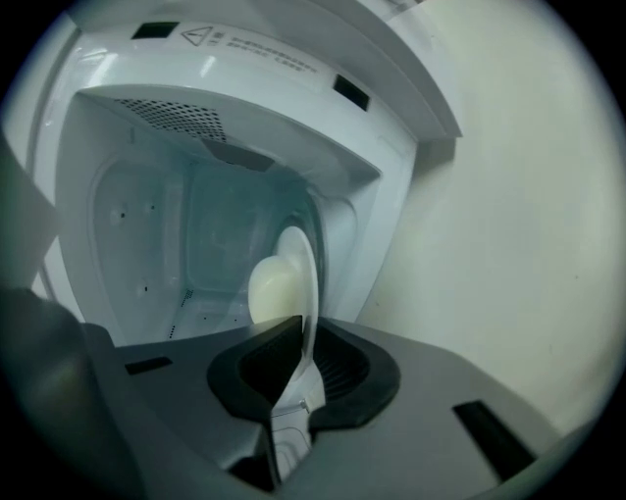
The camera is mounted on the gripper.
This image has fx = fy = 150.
Looking from the camera, how much further away is pixel (x=235, y=161) than pixel (x=432, y=149)? Tell me briefly.
The front-to-back separation from pixel (x=432, y=149) back to pixel (x=235, y=161) is 2.9 inches.
Can you tell how far pixel (x=438, y=268) is from the camera? Tell me briefly.
The distance between the lens and pixel (x=438, y=268) is 3.5 inches.
distance pixel (x=303, y=337) and pixel (x=425, y=171)
Tell me briefly.
In the real scene, pixel (x=303, y=337) and pixel (x=425, y=171) are separated by 6.5 inches, point to point.
Work out how far pixel (x=335, y=297) is from the camera's viewpoint. Tell me briefly.
Pixel (x=335, y=297) appears at a camera distance of 4.3 inches.
Pixel (x=425, y=171) — depth? Tell me briefly.
In this image, the depth of pixel (x=425, y=171) is roughly 3.8 inches.
